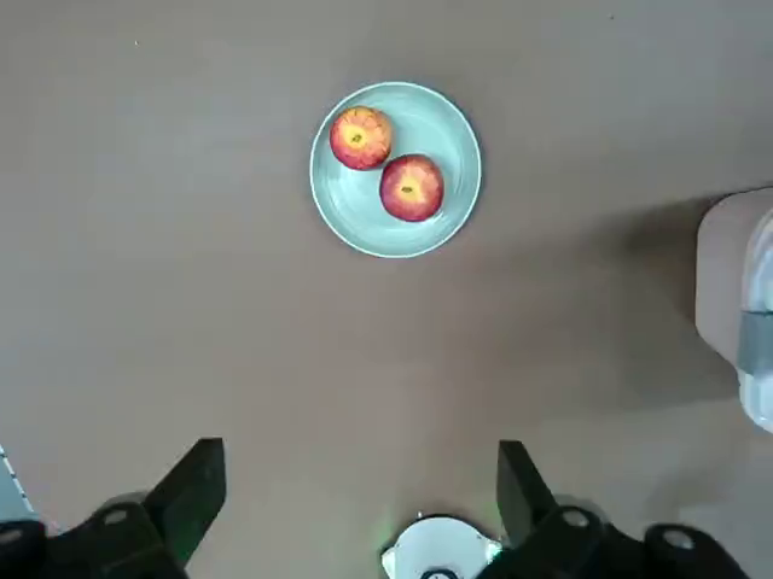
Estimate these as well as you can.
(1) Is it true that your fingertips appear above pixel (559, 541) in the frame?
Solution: Yes.
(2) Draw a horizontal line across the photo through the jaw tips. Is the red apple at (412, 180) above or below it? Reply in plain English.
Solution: The red apple at (412, 180) appears above the jaw tips in the photo.
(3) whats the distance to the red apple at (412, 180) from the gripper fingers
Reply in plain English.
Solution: The red apple at (412, 180) is located 38.9 cm from the end effector's fingertips.
